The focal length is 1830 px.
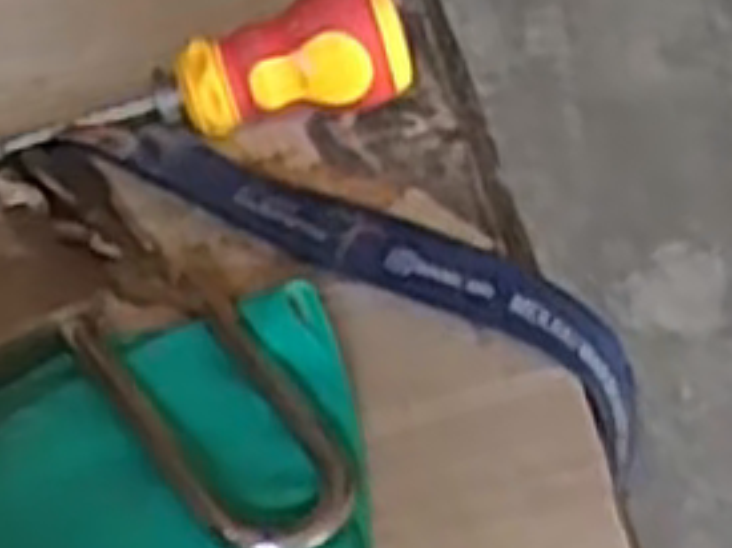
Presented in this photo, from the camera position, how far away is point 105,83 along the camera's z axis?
520mm

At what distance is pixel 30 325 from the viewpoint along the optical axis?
0.451 metres

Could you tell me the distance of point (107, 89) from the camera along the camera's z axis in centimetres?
52.0

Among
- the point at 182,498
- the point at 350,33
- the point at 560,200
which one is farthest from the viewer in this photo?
the point at 560,200

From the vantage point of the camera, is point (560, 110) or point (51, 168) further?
point (560, 110)

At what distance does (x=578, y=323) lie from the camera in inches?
18.16

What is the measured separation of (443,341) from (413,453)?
0.033 metres

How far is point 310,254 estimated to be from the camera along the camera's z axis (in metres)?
0.466

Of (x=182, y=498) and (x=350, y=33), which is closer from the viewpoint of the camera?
(x=182, y=498)

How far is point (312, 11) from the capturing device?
0.487 metres

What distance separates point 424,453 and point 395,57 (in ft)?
0.377

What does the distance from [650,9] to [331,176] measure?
71.7 cm

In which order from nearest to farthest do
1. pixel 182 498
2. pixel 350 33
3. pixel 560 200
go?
pixel 182 498
pixel 350 33
pixel 560 200

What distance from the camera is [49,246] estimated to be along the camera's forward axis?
1.526 feet

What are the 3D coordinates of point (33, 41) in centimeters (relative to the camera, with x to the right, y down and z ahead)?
(-9.6, -6.7, 53.1)

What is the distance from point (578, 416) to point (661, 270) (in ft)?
2.081

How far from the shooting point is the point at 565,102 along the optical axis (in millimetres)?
1148

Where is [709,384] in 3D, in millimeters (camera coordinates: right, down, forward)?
(191, 61, 1010)

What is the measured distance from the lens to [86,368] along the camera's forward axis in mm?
448

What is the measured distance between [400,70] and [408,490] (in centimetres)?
12.3

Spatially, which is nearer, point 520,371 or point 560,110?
point 520,371

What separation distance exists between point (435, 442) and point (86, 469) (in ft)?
0.273

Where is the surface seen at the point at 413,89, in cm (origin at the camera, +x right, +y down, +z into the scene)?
(1.3, -5.2, 51.2)
